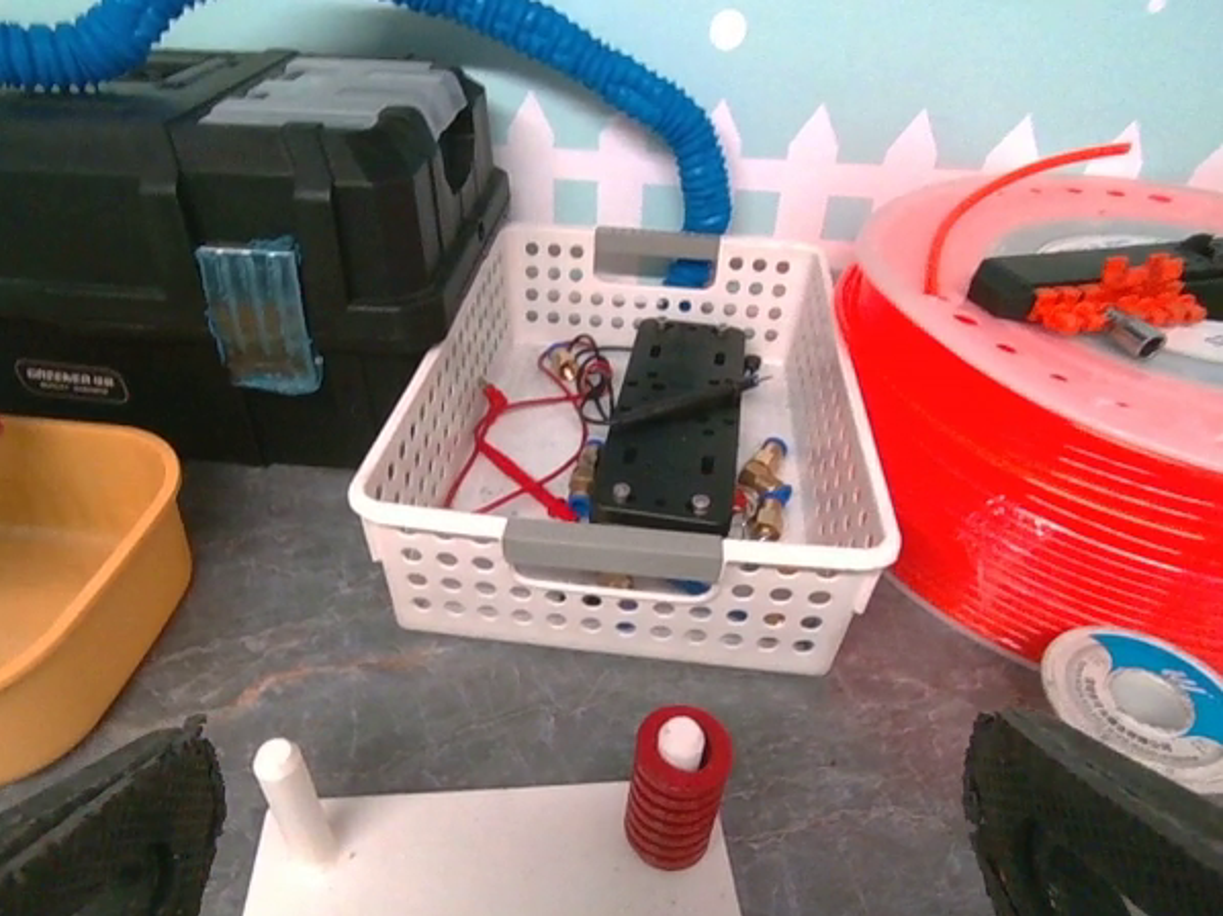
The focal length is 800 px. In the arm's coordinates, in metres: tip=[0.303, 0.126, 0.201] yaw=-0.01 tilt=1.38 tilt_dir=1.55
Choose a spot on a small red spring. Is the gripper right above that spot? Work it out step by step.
Small red spring: pixel (675, 802)
Spot straight below the gripper: below the picture
Error right in the picture ≈ 0.033 m
Error up in the picture ≈ 0.072 m
Picture right, in the arm's axes = (cos(yaw), sin(yaw)) = (cos(-0.01), sin(-0.01)) = (1.000, -0.010)
Picture up, in the arm's axes = (-sin(yaw), cos(yaw)) = (0.010, 1.000)
Move = error right * picture right + error up * picture up = 0.033 * (1.000, -0.010) + 0.072 * (0.010, 1.000) = (0.034, 0.072) m
Target = tip + move = (0.303, 0.126) + (0.034, 0.072) = (0.337, 0.198) m
Length of the move = sqrt(0.034^2 + 0.072^2) = 0.080 m
Lined up (within 0.02 m)? 0.080 >= 0.02, so no
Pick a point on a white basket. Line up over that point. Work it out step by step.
White basket: pixel (784, 598)
Spot straight below the gripper: below the picture
Error right in the picture ≈ 0.084 m
Error up in the picture ≈ 0.159 m
Picture right, in the arm's axes = (cos(yaw), sin(yaw)) = (cos(-0.01), sin(-0.01)) = (1.000, -0.010)
Picture up, in the arm's axes = (-sin(yaw), cos(yaw)) = (0.010, 1.000)
Move = error right * picture right + error up * picture up = 0.084 * (1.000, -0.010) + 0.159 * (0.010, 1.000) = (0.086, 0.158) m
Target = tip + move = (0.303, 0.126) + (0.086, 0.158) = (0.389, 0.284) m
Length of the move = sqrt(0.086^2 + 0.158^2) = 0.180 m
Lined up already (within 0.02 m)? 0.180 >= 0.02, so no
